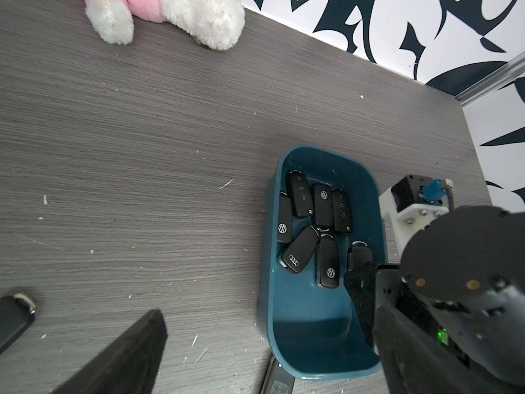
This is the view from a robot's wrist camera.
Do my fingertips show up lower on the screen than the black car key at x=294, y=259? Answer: Yes.
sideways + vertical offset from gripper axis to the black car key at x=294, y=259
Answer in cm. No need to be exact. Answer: Right 4 centimeters, down 11 centimeters.
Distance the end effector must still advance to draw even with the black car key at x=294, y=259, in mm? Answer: 163 millimeters.
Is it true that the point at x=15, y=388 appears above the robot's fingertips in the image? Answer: No.
